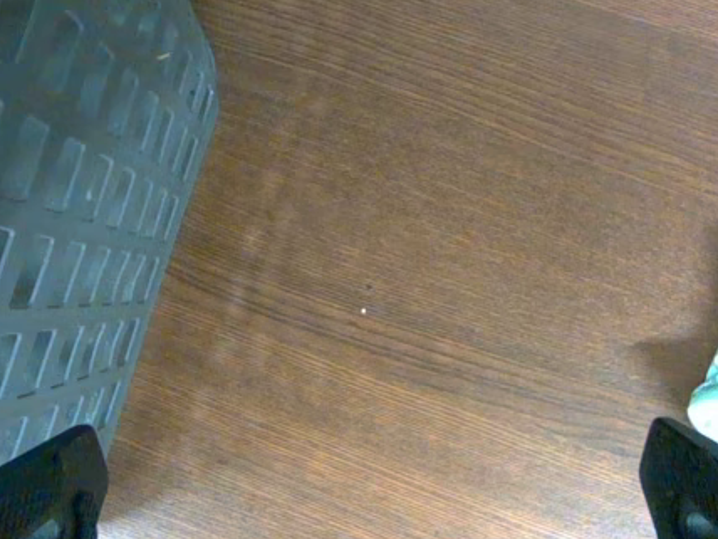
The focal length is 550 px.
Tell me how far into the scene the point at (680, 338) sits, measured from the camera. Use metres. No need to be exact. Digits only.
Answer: 0.33
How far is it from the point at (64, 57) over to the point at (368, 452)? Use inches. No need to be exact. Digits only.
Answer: 11
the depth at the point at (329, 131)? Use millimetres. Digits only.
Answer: 368
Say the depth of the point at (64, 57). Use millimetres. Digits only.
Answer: 190
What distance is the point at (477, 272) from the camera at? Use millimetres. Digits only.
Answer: 350
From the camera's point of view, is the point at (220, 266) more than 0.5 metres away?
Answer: no
